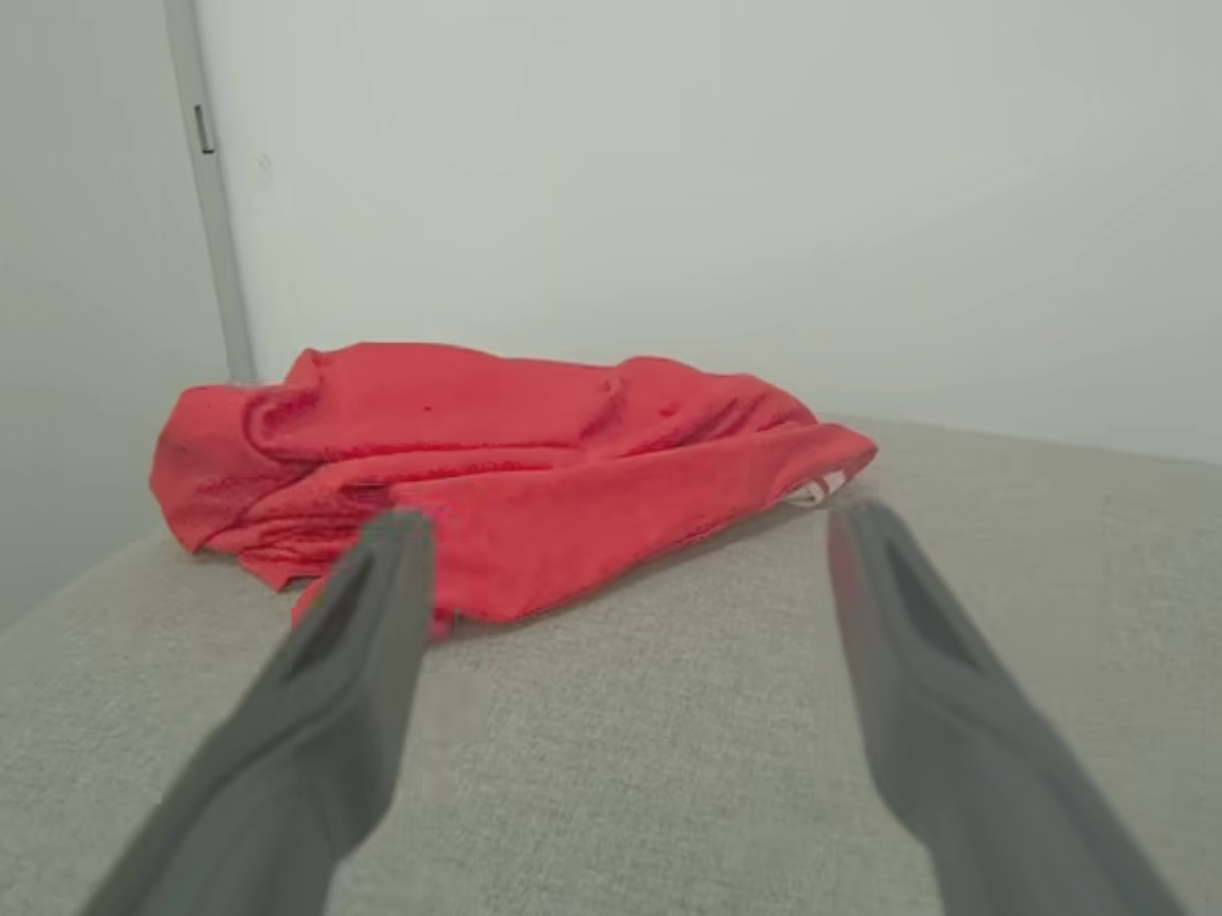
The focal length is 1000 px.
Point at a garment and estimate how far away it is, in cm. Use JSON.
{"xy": [570, 466], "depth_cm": 39.7}
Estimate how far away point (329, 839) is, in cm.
7.9
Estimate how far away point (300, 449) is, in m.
0.39
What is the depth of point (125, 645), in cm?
35.5
